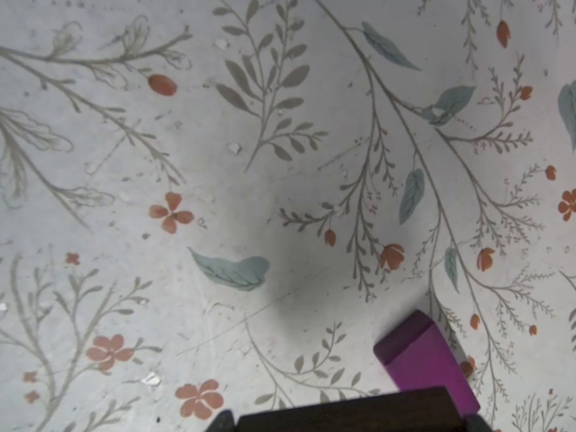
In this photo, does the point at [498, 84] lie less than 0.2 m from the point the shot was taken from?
Yes
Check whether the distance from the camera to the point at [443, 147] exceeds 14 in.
No
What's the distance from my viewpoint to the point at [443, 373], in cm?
Approx. 14.6 cm
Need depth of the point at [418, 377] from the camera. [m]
Approx. 0.144 m
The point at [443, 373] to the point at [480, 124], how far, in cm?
Approx. 10.8 cm
